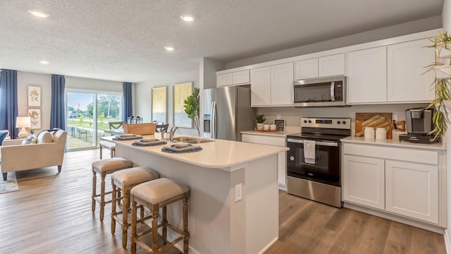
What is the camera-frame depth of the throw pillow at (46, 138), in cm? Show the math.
Opposite edges: (36, 137), (53, 137)
True span across the view: about 34.5 cm
Apparent span = 53 - 36 = 17 px
Focal length: about 220 px
Depth = focal length * true span / apparent span = 220 * 34.5 / 17 = 446.5 cm
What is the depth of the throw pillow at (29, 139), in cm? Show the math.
Opposite edges: (21, 142), (35, 138)
True span across the view: about 31.7 cm
Apparent span = sqrt((35 - 21)^2 + (142 - 138)^2) = 15 px
Depth = focal length * true span / apparent span = 220 * 31.7 / 15 = 464.9 cm
